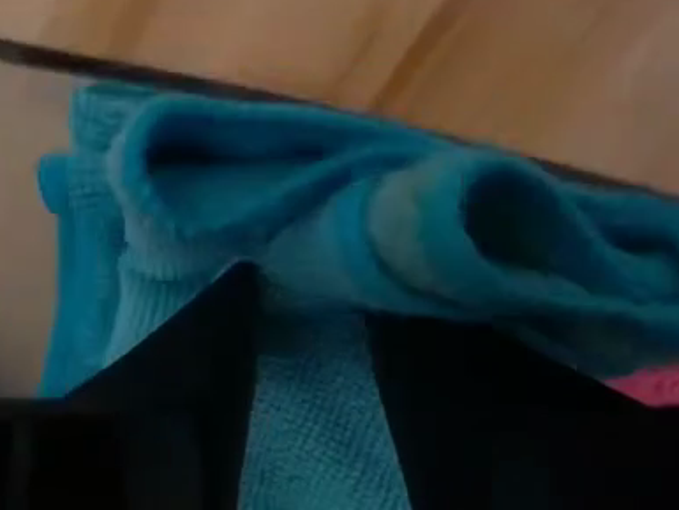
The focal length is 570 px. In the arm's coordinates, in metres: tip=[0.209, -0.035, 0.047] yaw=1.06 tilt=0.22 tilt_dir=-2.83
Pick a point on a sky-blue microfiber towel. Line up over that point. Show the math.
Sky-blue microfiber towel: at (602, 277)
Spot straight below the gripper: (340, 220)
Offset right in the image ≈ 0.046 m
Offset up in the image ≈ 0.008 m (measured in the arm's xy plane; from this camera angle, the point appears below the landing spot)
Image right, in the arm's axes = (cos(yaw), sin(yaw)) = (cos(1.06), sin(1.06)) = (0.489, 0.872)
Image up, in the arm's axes = (-sin(yaw), cos(yaw)) = (-0.872, 0.489)
Move = offset right · image right + offset up · image up = 0.046 · (0.489, 0.872) + 0.008 · (-0.872, 0.489) = (0.016, 0.044) m
Target = tip + move = (0.209, -0.035) + (0.016, 0.044) = (0.225, 0.009) m
Length of the move = √(0.016² + 0.044²) = 0.047 m
Already lined up (within 0.02 m)? 0.047 ≥ 0.02, so no
